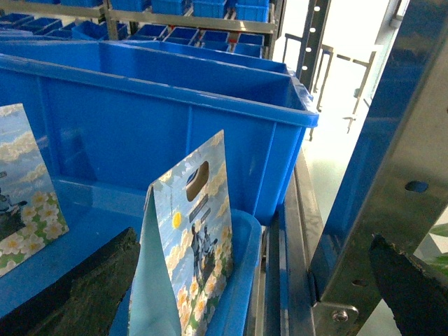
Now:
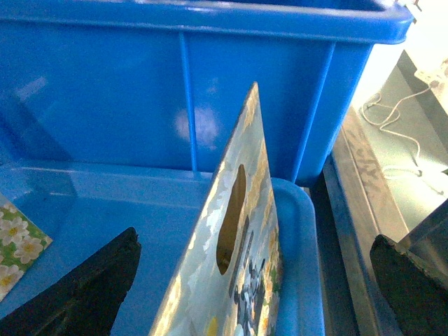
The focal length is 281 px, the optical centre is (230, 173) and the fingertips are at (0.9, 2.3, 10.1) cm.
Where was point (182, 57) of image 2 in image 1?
[188, 120]
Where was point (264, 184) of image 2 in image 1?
[222, 188]
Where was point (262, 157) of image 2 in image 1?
[222, 170]
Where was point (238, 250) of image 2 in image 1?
[198, 203]
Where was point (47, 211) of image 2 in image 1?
[68, 213]
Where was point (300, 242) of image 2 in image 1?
[246, 248]
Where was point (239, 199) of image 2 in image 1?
[203, 179]
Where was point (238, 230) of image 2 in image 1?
[200, 192]
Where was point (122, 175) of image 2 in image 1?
[131, 194]
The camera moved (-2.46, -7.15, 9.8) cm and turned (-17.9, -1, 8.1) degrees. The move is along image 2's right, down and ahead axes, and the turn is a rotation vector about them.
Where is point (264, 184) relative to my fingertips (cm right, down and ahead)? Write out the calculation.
In image 1: (222, 188)
Lens distortion: small
Without the rotation = (222, 188) rotated by (17.9, 1, -8.1) degrees = (223, 100)
Disparity in y = 100 - 184 = -84 px
Pixels from centre = 100 - 173 = -73 px
Depth = (focal length * move down - pixels from centre * move ahead) / disparity = (281 * (-7.15) - (-73) * 9.8) / (-84) = (-2009.15 - (-715.4)) / (-84) = -1293.75 / (-84) = 15.4 cm
Right of the camera = (x - centre x) * depth / focal length = (264 - 230) * 15.4 / 281 = 1.9 cm
Down from the camera = (y - centre y) * depth / focal length = (184 - 173) * 15.4 / 281 = 0.6 cm
Offset = (right, down, depth) - fingertips = (1.9, 0.6, 15.4) - (0.9, 2.3, 10.1) = (1.0, -1.7, 5.3) cm
If I closed now, would that point be between the fingertips? no
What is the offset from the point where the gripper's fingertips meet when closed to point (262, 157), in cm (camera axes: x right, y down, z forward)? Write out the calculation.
In image 1: (222, 170)
Lens distortion: small
Without the rotation = (222, 170) rotated by (17.9, 1, -8.1) degrees = (220, 80)
Disparity in y = 80 - 157 = -77 px
Pixels from centre = 80 - 173 = -93 px
Depth = (focal length * move down - pixels from centre * move ahead) / disparity = (281 * (-7.15) - (-93) * 9.8) / (-77) = (-2009.15 - (-911.4)) / (-77) = -1097.75 / (-77) = 14.3 cm
Right of the camera = (x - centre x) * depth / focal length = (262 - 230) * 14.3 / 281 = 1.6 cm
Down from the camera = (y - centre y) * depth / focal length = (157 - 173) * 14.3 / 281 = -0.8 cm
Offset = (right, down, depth) - fingertips = (1.6, -0.8, 14.3) - (0.9, 2.3, 10.1) = (0.7, -3.1, 4.2) cm
If I closed now, would that point be between the fingertips? no
